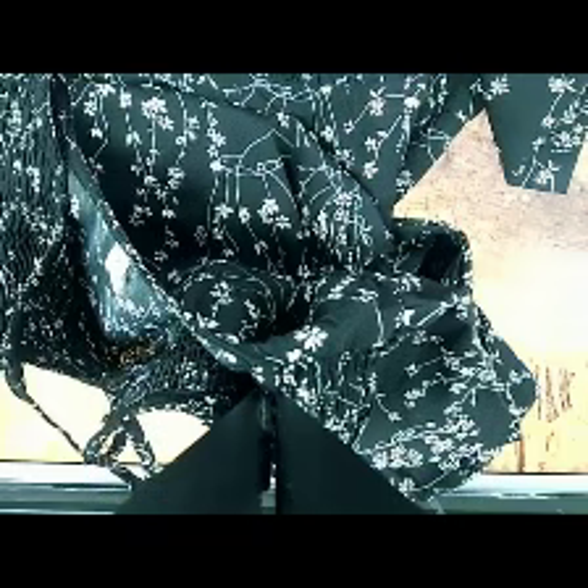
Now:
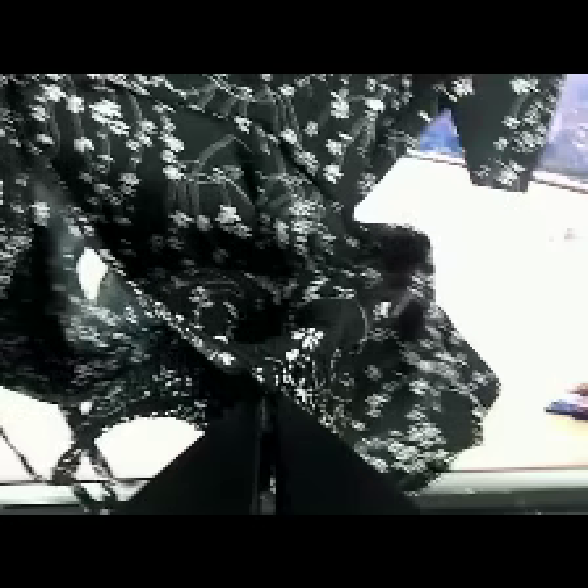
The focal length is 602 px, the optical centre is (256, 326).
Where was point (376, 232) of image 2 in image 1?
[414, 229]
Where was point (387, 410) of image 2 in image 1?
[422, 405]
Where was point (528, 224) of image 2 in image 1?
[570, 225]
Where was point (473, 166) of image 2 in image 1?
[510, 166]
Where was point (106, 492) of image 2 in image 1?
[145, 474]
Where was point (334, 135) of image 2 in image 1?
[371, 132]
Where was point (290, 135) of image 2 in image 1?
[327, 132]
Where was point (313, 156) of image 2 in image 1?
[350, 153]
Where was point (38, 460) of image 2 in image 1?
[82, 441]
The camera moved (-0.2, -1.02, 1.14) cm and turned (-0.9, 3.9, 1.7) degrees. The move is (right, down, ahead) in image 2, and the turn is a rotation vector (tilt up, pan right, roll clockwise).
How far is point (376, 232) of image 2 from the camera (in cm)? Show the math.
Same point in image 1: (414, 229)
Lens distortion: small
With the camera's turn undone = (414, 229) rotated by (0.9, -3.9, -1.7) degrees = (368, 217)
Disparity in y = 217 − 232 = -15 px
Pixels from centre = 217 − 326 = -109 px
Depth = (focal length × move down − pixels from centre × move ahead) ÷ disparity = (602 × (-1.02) − (-109) × 1.14) ÷ (-15) = (-614.04 − (-124.26)) ÷ (-15) = -489.78 ÷ (-15) = 32.7 cm
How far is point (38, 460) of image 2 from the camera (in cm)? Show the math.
Same point in image 1: (82, 441)
Lens distortion: small
With the camera's turn undone = (82, 441) rotated by (0.9, -3.9, -1.7) degrees = (41, 439)
Disparity in y = 439 − 460 = -21 px
Pixels from centre = 439 − 326 = 113 px
Depth = (focal length × move down − pixels from centre × move ahead) ÷ disparity = (602 × (-1.02) − 113 × 1.14) ÷ (-21) = (-614.04 − 128.82) ÷ (-21) = -742.86 ÷ (-21) = 35.4 cm
